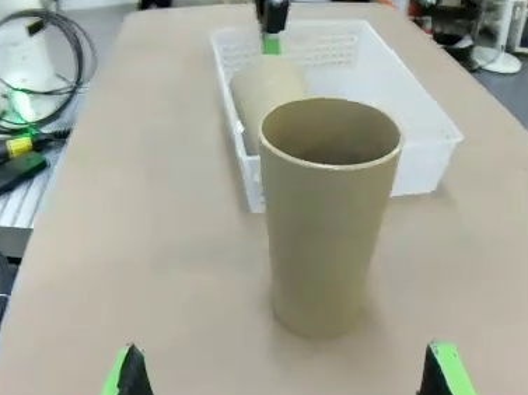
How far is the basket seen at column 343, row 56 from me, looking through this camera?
around 67.0 centimetres
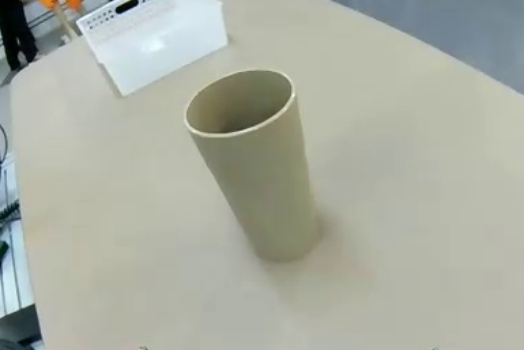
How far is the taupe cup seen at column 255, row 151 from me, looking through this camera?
around 34.6 centimetres
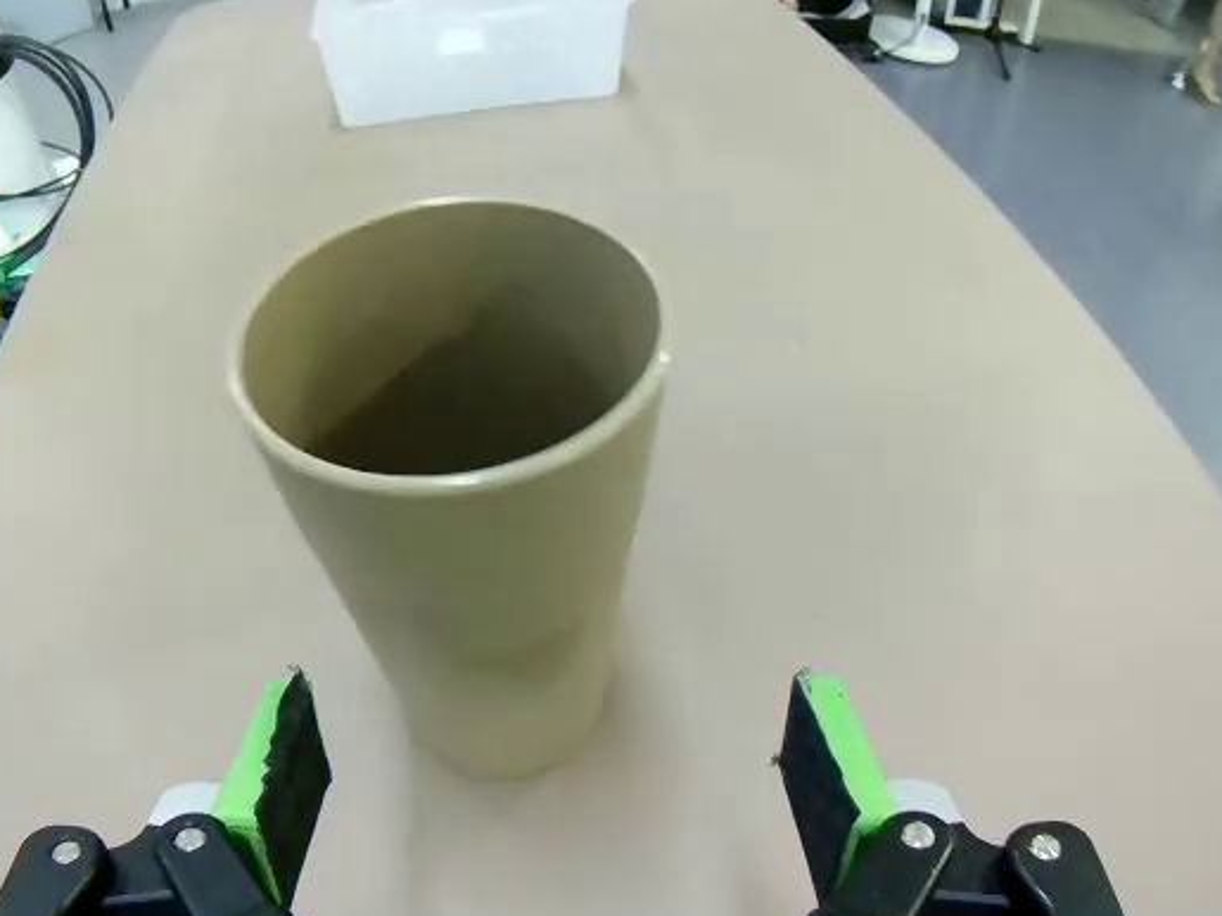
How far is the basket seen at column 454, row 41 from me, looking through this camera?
around 51.3 centimetres
